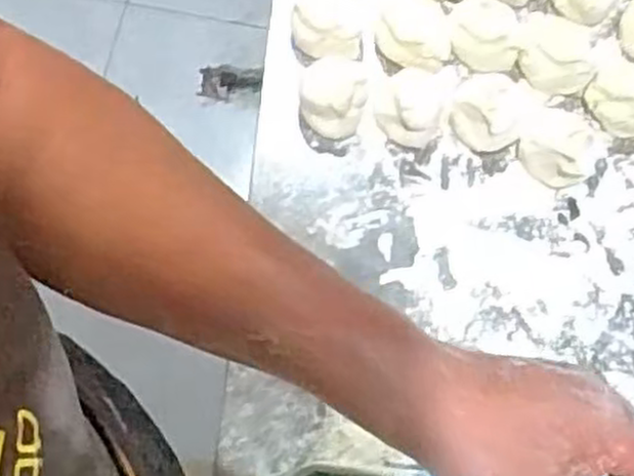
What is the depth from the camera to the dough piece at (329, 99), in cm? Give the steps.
Edges: (334, 57), (334, 141)
Real span across the line of sight ≈ 5.4 cm
Span in the image = 141 − 57 = 84 px
Focal length ≈ 790 px
Depth = focal length × real span ÷ span in the image = 790 × 5.4 ÷ 84 = 50.8 cm
